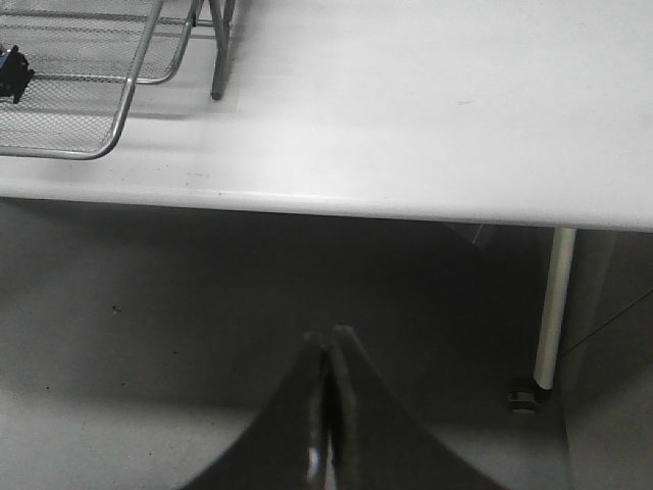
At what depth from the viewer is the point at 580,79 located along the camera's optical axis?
0.51 metres

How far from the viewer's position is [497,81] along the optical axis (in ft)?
1.67

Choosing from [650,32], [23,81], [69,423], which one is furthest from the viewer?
[69,423]

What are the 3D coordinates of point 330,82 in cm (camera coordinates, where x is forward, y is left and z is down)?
(51.2, -0.7, -15.3)

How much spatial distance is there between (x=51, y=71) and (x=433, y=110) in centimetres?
38.5

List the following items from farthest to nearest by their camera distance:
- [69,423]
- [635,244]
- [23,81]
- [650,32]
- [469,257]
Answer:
[469,257]
[69,423]
[635,244]
[650,32]
[23,81]

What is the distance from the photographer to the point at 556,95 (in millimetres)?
498

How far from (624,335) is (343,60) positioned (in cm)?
56.4

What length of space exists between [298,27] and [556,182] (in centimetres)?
31.2

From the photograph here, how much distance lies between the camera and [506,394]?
106.6cm

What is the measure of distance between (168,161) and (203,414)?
75.7cm

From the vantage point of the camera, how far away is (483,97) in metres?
0.50

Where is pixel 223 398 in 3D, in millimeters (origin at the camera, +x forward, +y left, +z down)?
(1080, 213, 353)

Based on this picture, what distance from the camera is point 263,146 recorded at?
0.47 m

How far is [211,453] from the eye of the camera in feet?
3.38

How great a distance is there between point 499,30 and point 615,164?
0.19 meters

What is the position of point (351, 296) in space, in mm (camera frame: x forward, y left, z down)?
(1179, -66, 148)

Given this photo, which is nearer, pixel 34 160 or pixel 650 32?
pixel 34 160

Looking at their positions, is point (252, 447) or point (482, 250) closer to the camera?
point (252, 447)

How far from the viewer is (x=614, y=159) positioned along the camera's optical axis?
45.9cm

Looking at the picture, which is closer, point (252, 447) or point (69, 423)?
point (252, 447)

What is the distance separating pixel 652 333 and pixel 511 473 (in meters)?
0.48

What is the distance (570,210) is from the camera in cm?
43.5
